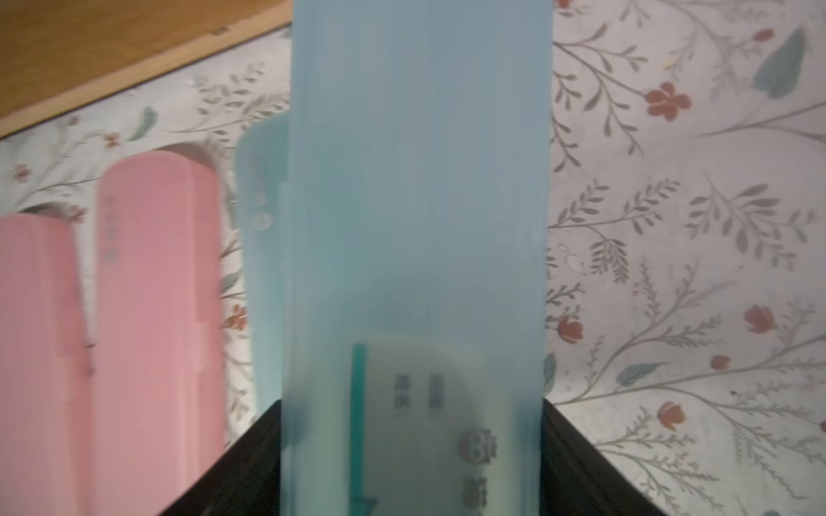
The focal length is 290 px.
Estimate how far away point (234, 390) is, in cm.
18.0
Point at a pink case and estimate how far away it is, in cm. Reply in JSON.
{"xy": [159, 364], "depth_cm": 16.9}
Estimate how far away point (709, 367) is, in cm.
13.8
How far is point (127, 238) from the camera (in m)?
0.177
